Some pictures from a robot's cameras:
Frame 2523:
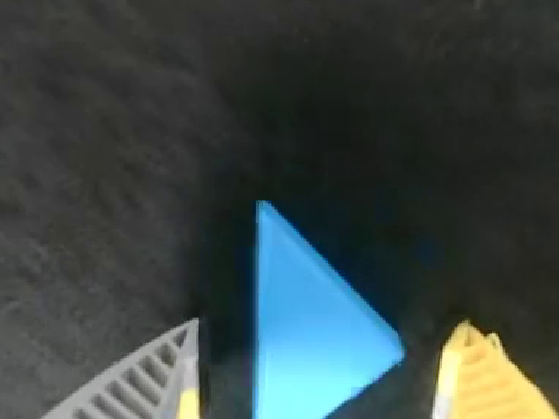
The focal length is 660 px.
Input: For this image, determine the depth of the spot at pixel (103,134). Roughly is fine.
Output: 10 cm
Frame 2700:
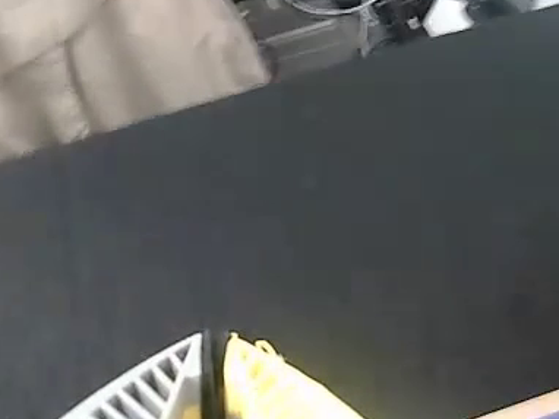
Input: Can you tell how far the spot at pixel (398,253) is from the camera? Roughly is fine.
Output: 43 cm
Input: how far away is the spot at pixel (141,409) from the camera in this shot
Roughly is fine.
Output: 10 cm
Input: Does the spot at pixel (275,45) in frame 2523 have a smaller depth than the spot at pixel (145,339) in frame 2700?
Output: Yes
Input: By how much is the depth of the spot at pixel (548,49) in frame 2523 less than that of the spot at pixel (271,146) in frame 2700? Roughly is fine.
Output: 40 cm
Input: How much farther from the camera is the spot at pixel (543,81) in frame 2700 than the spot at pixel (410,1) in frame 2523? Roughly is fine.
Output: 40 cm
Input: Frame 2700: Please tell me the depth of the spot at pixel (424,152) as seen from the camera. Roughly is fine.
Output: 48 cm
